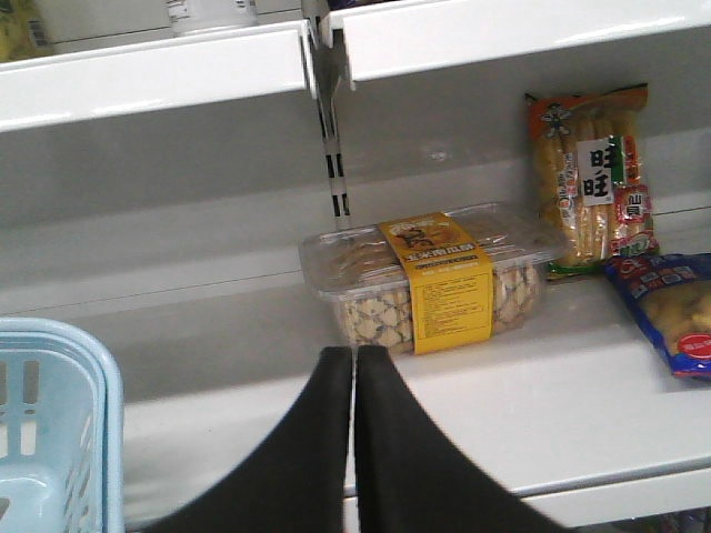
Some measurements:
**Would turning the camera right reduce the error in centring the bottle at 191,16?**
no

**Suppose a robot drags the bottle at 191,16 a little to the right. Relative to the image, is that toward the centre or away from the centre?**
toward the centre

